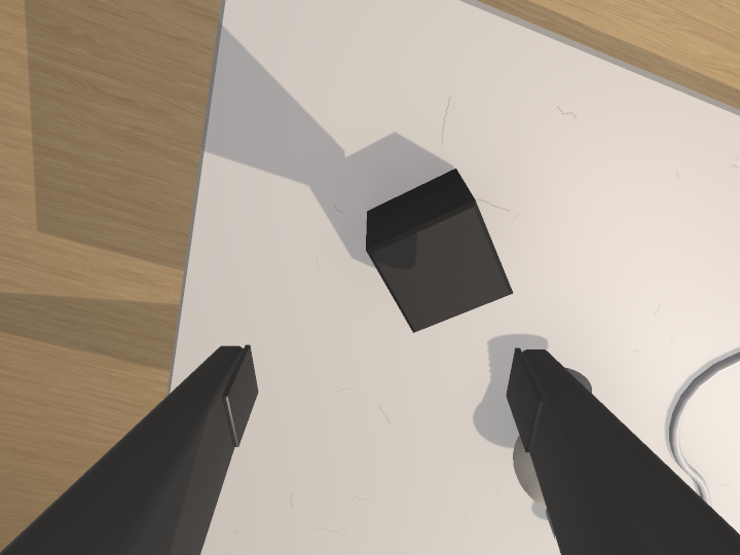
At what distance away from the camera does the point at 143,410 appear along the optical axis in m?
1.227

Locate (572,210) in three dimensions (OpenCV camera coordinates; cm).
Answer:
(8.2, -2.7, 17.3)

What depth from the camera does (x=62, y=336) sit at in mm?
1096

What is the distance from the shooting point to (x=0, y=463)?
1.346 meters

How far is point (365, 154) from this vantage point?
0.534 feet

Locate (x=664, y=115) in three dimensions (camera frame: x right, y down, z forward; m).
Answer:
(0.106, -0.058, 0.155)

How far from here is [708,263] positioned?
0.185 m

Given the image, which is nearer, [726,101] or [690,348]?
[690,348]

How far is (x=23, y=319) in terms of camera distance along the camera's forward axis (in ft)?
3.511

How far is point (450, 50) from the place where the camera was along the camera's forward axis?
0.477 feet

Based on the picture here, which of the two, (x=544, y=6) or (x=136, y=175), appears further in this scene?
(x=136, y=175)

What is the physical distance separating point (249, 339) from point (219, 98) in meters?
0.108

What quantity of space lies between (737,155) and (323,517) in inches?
11.35

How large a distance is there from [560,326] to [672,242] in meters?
0.057

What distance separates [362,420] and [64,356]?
3.957ft

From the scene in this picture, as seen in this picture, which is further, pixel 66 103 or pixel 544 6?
pixel 66 103

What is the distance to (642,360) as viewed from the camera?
0.212 meters
